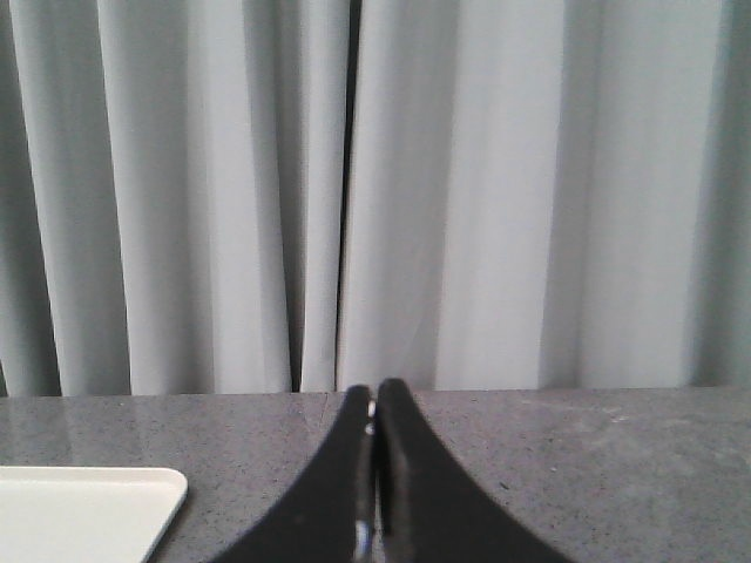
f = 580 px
| the cream rectangular plate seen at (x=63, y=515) lateral side relative to the gripper | Left |
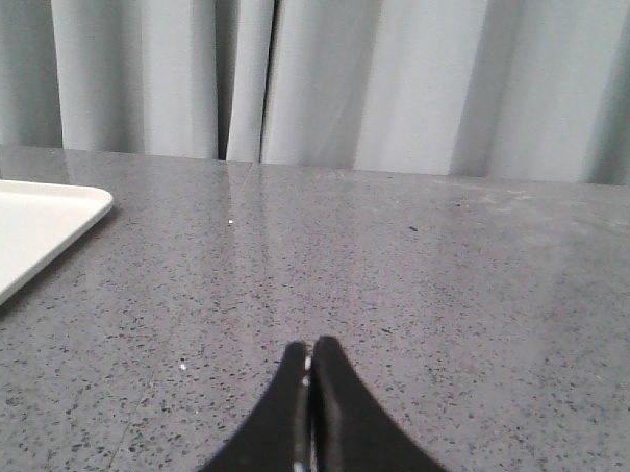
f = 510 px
| the cream rectangular plate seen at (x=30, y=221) lateral side relative to the gripper | Left |
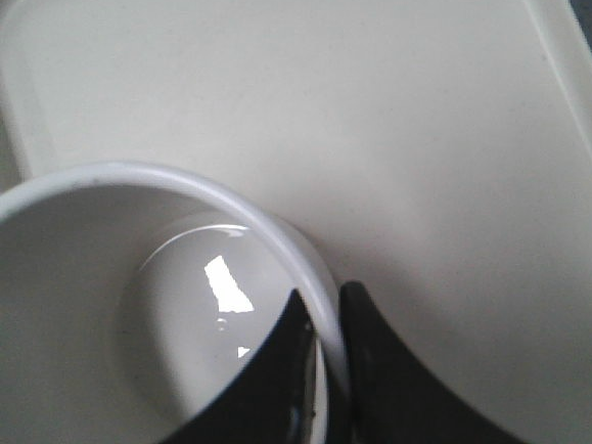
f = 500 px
| the cream rectangular plate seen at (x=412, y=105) lateral side relative to the gripper | Right |
